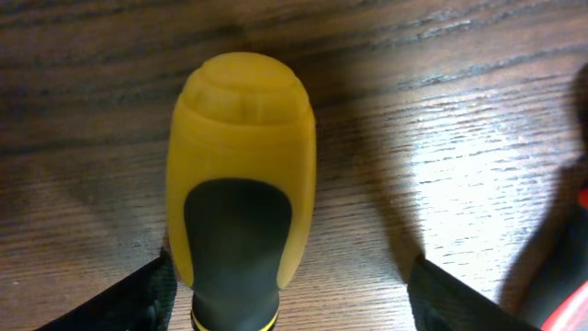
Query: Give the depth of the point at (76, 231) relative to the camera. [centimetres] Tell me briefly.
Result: Roughly 9.0 centimeters.
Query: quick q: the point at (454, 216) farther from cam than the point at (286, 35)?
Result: yes
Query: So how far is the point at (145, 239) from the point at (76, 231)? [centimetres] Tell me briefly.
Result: Somewhere around 2.1 centimeters.
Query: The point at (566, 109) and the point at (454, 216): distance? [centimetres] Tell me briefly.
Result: Roughly 3.7 centimeters.
